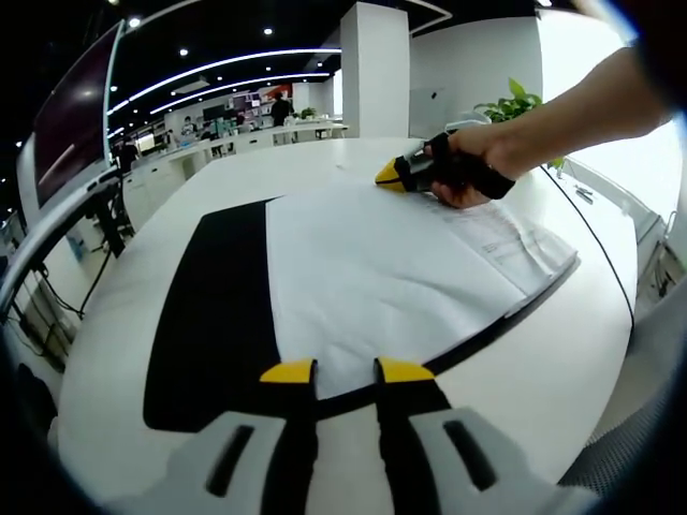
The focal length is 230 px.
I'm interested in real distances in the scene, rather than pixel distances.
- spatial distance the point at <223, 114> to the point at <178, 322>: 577.3 centimeters
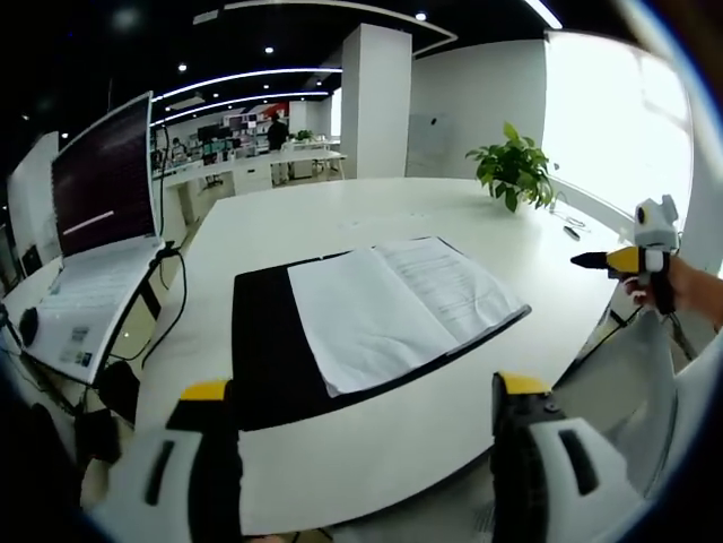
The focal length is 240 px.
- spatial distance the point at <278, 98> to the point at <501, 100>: 588.5 centimeters
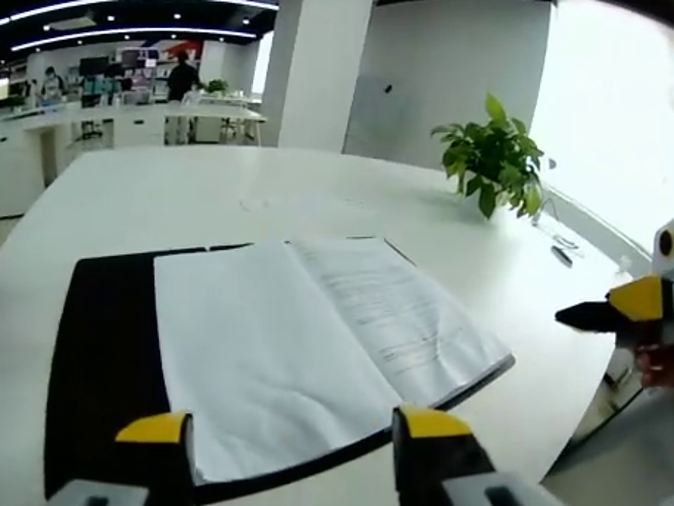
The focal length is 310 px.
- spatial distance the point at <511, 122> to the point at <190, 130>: 458.9 centimeters
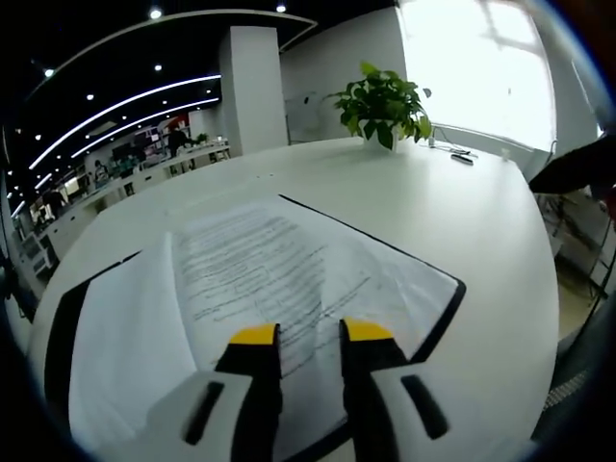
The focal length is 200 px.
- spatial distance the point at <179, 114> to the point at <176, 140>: 288.4 centimeters
